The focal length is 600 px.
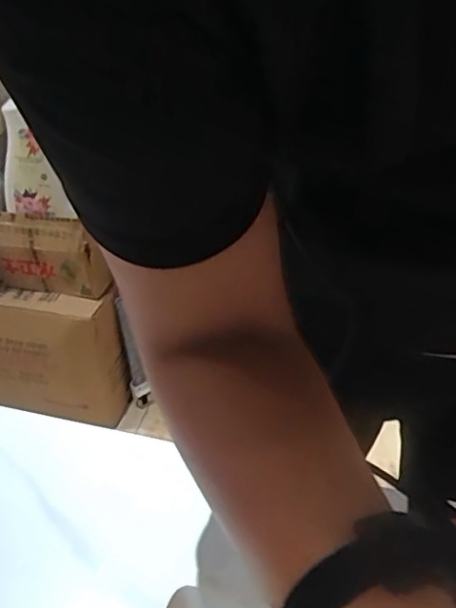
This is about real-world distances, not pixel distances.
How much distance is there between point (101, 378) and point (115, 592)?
1.092 meters

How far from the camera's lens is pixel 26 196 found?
4.455 feet

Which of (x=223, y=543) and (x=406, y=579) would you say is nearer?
(x=406, y=579)

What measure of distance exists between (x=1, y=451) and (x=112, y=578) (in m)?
0.165

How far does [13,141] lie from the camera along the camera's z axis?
1332 millimetres

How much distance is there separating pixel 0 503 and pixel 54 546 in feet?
0.209

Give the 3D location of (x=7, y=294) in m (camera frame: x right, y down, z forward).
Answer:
(-0.548, -0.020, 1.478)

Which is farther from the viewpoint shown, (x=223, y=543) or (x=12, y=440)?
(x=12, y=440)

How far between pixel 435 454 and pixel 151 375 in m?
0.308

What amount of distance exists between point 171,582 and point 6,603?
5.08 inches

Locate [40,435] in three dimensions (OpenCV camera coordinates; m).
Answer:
(-0.176, 0.123, 0.543)

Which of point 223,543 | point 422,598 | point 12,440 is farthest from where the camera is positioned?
point 12,440

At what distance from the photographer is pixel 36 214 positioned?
4.495 ft

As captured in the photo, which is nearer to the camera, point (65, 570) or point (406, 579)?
point (406, 579)

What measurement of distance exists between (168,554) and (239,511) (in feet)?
0.644

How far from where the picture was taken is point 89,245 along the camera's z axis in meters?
1.355

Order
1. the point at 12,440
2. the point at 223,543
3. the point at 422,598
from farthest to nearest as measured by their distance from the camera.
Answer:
the point at 12,440 > the point at 223,543 > the point at 422,598

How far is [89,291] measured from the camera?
4.588 ft

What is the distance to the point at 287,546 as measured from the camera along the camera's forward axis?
0.262m

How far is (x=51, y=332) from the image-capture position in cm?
145.1

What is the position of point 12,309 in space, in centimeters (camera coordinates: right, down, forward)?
(-53.2, 1.7, 146.9)

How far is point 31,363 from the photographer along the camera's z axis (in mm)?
1467

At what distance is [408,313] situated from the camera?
469mm
